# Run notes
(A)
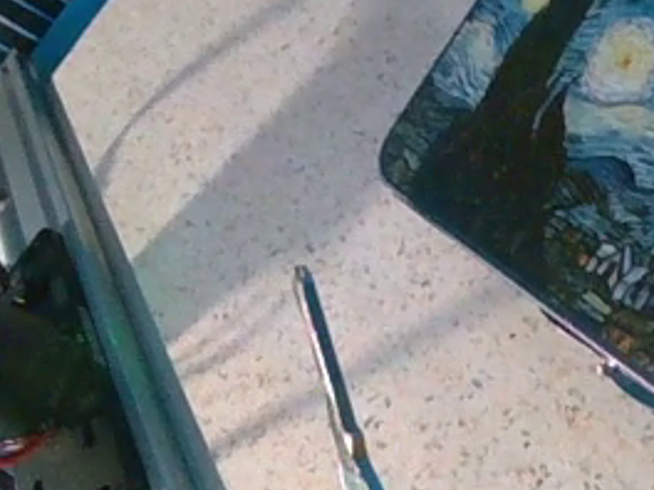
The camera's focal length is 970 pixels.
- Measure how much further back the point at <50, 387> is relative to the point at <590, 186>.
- about 22.9 cm
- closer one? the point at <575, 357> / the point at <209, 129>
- the point at <575, 357>
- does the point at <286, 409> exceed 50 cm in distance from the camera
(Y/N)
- N
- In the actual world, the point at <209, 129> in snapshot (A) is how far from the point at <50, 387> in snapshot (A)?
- about 14.8 cm
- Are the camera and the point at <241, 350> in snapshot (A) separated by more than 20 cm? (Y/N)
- Y
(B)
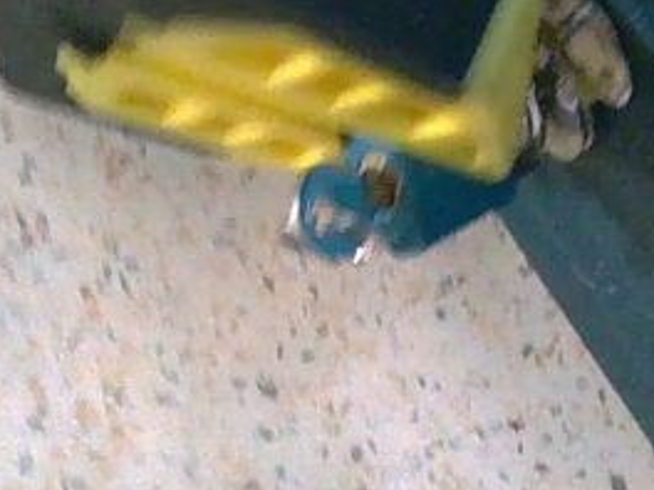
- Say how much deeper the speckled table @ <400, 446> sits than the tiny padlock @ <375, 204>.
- about 5.0 cm
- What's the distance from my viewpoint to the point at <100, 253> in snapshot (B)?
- about 18.9 cm
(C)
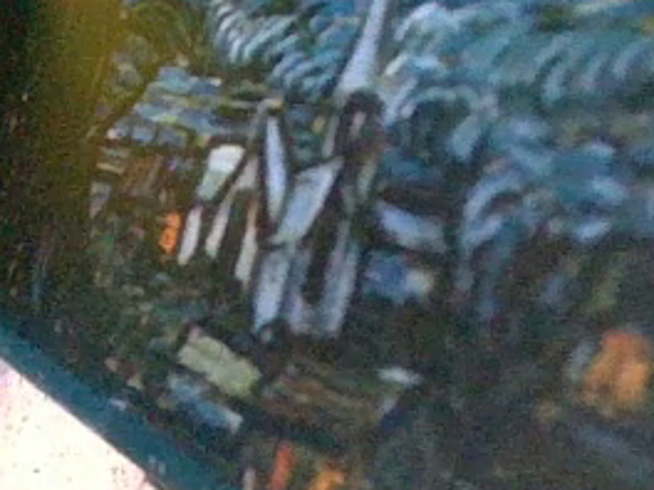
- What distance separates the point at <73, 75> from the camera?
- about 8.0 cm
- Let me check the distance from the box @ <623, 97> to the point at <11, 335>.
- about 5.6 cm
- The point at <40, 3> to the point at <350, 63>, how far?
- about 5.2 cm
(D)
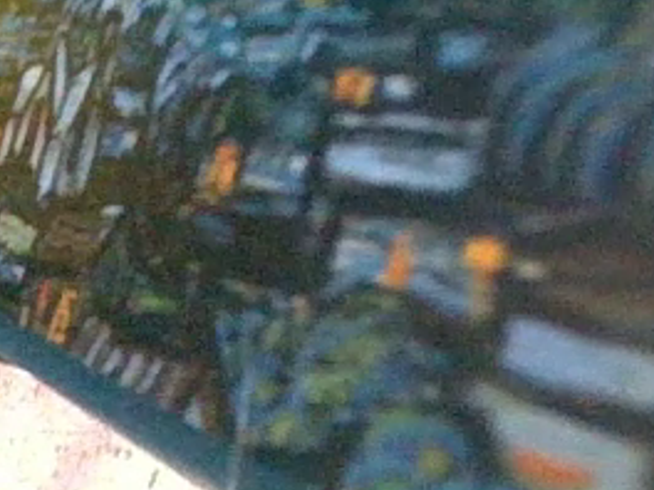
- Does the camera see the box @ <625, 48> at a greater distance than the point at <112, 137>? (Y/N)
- N
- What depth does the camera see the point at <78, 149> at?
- about 6.5 cm
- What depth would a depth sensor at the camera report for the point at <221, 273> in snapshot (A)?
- about 44.7 cm
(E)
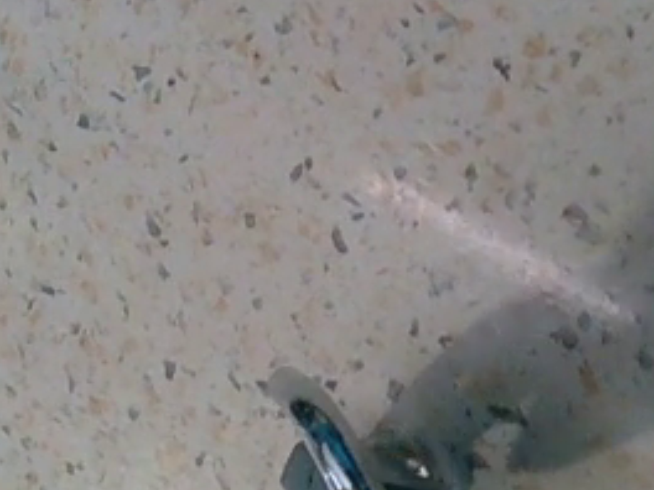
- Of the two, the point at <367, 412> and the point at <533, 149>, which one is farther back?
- the point at <367, 412>
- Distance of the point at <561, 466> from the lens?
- about 12.5 cm
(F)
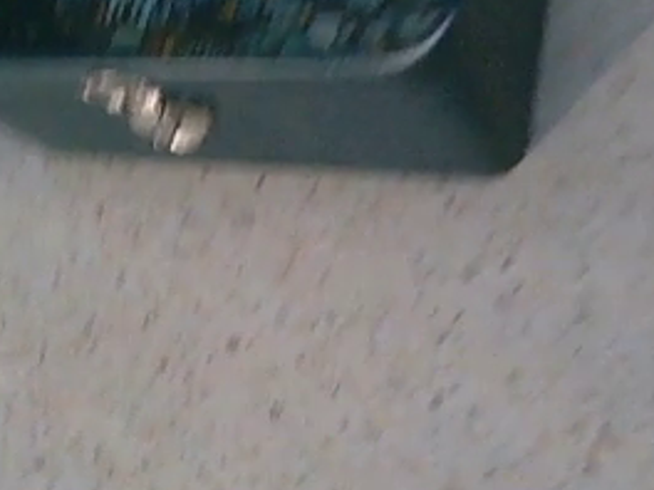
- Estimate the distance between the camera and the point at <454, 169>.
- about 25.5 cm
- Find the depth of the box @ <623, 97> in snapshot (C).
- about 3.5 cm
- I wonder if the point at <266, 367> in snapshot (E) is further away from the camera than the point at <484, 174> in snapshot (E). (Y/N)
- Y
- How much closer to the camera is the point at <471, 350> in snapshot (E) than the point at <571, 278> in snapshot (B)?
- 5.8 cm
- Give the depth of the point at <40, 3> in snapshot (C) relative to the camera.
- about 9.1 cm
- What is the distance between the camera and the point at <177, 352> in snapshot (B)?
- about 18.5 cm
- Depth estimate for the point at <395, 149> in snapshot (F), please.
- about 24.7 cm
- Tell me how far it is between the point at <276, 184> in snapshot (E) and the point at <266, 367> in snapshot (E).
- about 3.0 cm
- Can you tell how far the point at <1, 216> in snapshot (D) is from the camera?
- about 7.3 cm
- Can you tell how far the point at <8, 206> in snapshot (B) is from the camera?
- about 19.0 cm
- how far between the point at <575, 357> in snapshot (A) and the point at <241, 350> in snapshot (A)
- about 16.2 cm
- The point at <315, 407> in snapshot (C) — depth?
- about 4.6 cm
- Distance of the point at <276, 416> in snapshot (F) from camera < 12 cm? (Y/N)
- N
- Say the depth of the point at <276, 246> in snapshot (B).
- about 19.5 cm
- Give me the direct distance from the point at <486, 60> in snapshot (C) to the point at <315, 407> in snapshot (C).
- about 1.8 cm
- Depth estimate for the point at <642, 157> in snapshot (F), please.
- about 24.4 cm
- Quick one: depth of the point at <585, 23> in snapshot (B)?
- about 14.1 cm
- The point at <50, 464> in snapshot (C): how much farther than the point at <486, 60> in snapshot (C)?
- about 20.1 cm
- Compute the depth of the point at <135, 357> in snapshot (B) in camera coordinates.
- about 18.3 cm
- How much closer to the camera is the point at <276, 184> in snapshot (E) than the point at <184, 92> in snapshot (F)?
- 8.7 cm
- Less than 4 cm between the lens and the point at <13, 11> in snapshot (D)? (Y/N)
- N
